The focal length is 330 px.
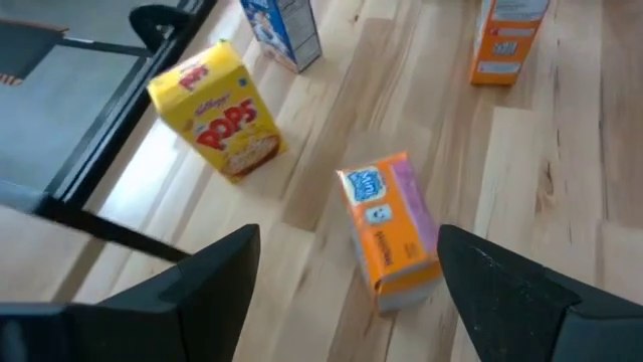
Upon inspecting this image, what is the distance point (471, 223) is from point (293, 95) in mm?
240

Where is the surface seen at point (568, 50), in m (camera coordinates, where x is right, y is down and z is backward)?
(0.257, -0.140, -0.339)

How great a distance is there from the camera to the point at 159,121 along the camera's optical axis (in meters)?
0.41

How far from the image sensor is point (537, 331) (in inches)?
2.53

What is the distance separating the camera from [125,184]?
0.38m

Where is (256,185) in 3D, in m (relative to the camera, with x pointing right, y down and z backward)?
(-0.070, 0.002, -0.342)

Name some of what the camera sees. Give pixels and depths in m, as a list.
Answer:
- orange-red cereal box (387, 238): 0.162 m

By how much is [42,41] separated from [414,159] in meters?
2.93

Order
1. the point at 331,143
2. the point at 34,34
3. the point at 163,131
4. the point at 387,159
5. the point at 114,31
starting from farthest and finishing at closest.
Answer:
the point at 34,34
the point at 114,31
the point at 163,131
the point at 331,143
the point at 387,159

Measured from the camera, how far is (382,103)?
14.03 inches

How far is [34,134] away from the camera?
1799 mm

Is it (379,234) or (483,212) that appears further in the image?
(483,212)

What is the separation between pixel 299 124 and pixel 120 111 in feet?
0.78

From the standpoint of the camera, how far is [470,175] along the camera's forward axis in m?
0.30

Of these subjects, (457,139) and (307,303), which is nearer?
(307,303)

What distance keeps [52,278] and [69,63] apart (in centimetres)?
251.3

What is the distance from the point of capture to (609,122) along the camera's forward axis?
0.30 m

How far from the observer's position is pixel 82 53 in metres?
2.06
